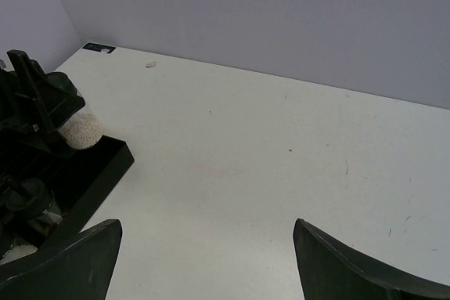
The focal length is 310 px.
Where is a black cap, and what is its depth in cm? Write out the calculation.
Location: (30, 207)
Edges: (16, 213), (44, 184)
Apparent span = sqrt((44 - 16)^2 + (213 - 184)^2) = 40 px
Physical span ≈ 5.7 cm
Distance = focal length * physical span / apparent span = 310 * 5.7 / 40 = 44.2 cm
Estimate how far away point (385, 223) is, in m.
0.49
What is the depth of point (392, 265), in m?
0.45
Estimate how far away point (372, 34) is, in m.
0.58
